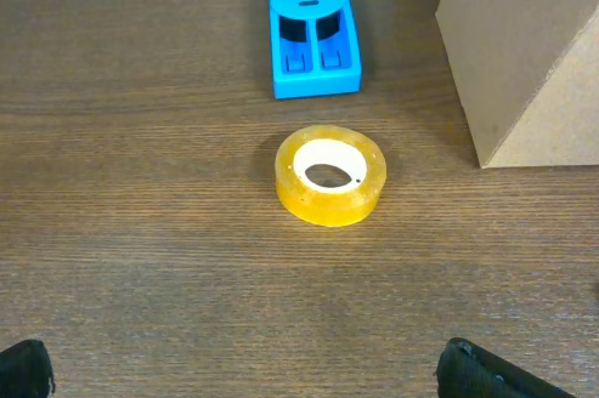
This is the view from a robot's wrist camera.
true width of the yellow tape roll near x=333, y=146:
2.2 inches
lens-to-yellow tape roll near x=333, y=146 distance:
8.3 inches
